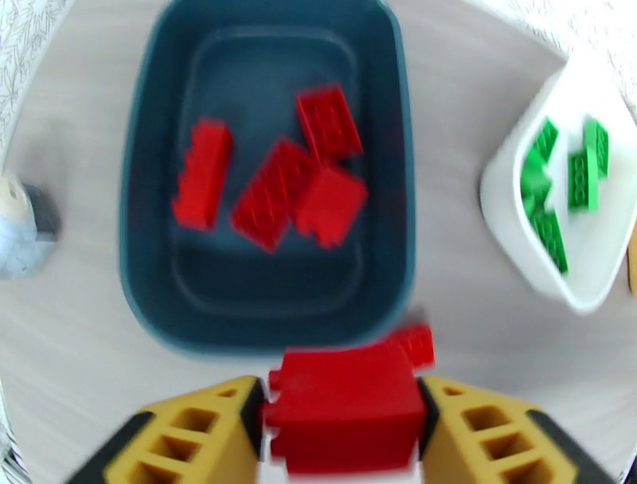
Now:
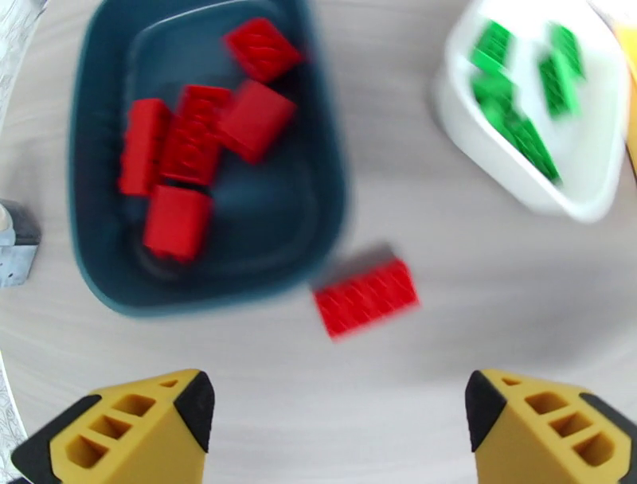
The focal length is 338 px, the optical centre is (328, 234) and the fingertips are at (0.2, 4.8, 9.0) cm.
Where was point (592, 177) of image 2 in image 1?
[594, 274]
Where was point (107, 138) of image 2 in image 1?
[159, 147]
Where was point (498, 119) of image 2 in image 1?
[530, 211]
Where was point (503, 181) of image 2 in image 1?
[521, 267]
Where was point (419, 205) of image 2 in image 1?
[450, 278]
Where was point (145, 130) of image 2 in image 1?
[212, 158]
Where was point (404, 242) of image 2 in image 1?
[431, 308]
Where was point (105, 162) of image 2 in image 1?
[155, 174]
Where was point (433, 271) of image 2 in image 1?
[449, 336]
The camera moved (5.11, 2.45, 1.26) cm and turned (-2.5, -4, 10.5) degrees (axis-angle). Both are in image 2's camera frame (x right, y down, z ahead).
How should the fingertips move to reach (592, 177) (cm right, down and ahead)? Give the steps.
Match in image 1: (594, 274)
Lens distortion: too large to triangulate
Estimated depth ≈ 19.7 cm
Right of the camera ≈ 20.9 cm
Down from the camera ≈ -4.6 cm
Offset = (right, down, depth) − fingertips = (20.9, -4.6, 19.7) − (0.2, 4.8, 9.0) = (20.7, -9.4, 10.7) cm
Is that point where the fingertips would close? no
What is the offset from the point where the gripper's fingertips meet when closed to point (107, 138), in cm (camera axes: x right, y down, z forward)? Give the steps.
Match in image 1: (159, 147)
Lens distortion: too large to triangulate
Estimated depth ≈ 19.1 cm
Right of the camera ≈ -15.9 cm
Down from the camera ≈ -6.9 cm
Offset = (right, down, depth) − fingertips = (-15.9, -6.9, 19.1) − (0.2, 4.8, 9.0) = (-16.1, -11.7, 10.1) cm
Is that point where the fingertips would close? no
